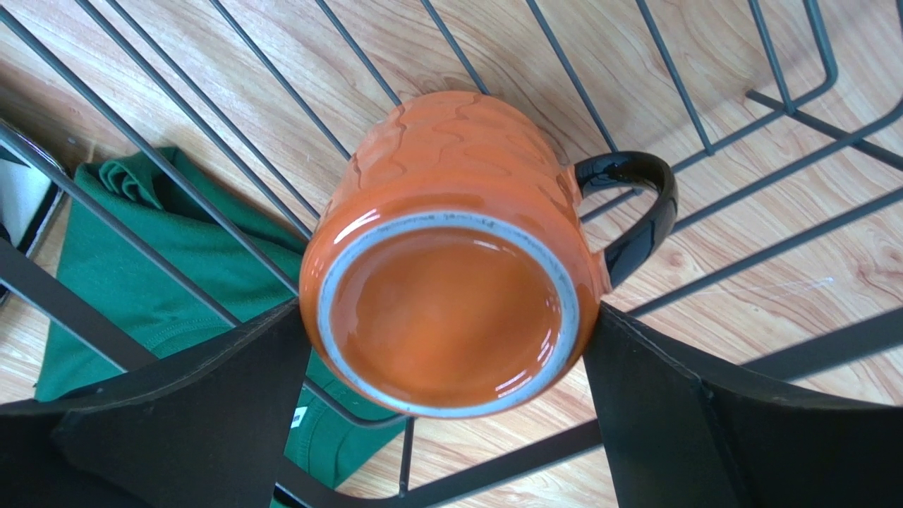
How far off are the gripper fingertips from the orange mug, in millimeters? No need to be exact. Number only.
=> 37
